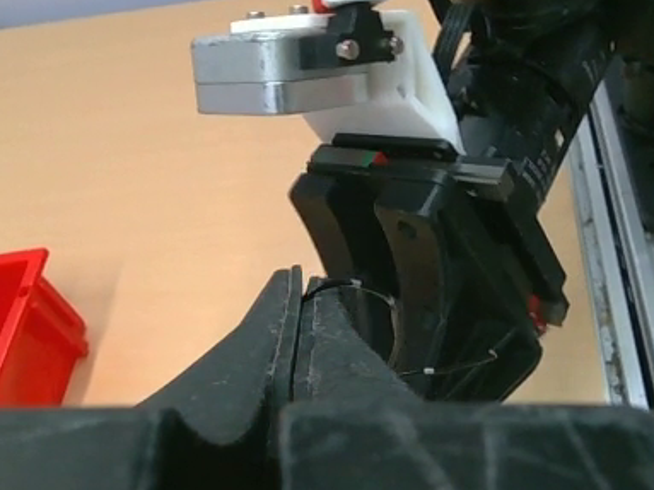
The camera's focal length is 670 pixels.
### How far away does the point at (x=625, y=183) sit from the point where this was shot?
454mm

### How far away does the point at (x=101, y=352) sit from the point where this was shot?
467mm

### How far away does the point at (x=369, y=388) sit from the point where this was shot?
83mm

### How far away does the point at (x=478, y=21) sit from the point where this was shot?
231mm

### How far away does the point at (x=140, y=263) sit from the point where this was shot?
511mm

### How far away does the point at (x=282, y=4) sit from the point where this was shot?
711mm

